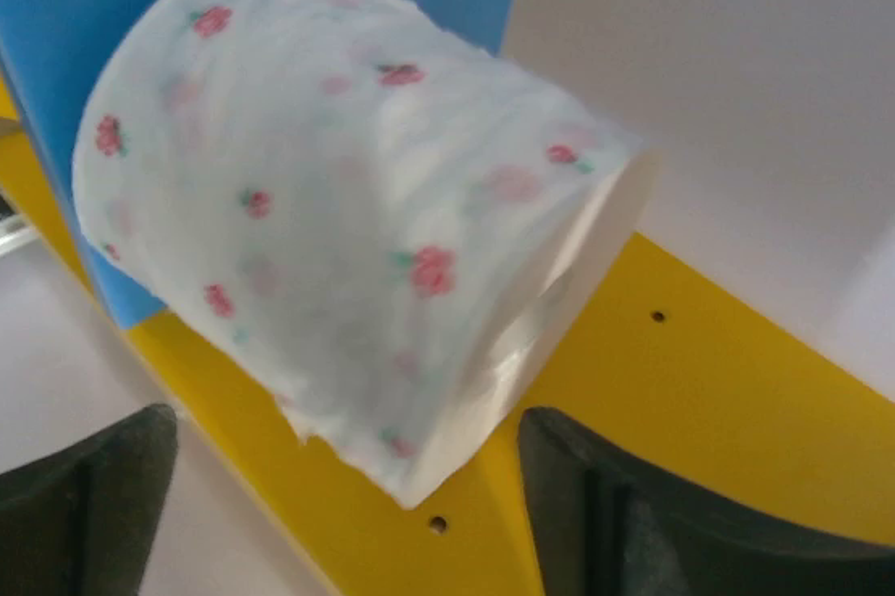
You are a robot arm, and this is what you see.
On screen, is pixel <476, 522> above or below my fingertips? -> below
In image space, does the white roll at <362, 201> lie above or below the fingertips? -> above
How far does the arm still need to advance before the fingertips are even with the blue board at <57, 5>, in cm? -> 7 cm
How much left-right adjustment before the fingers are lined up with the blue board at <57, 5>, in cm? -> left 6 cm
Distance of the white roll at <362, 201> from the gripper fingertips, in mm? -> 52 mm
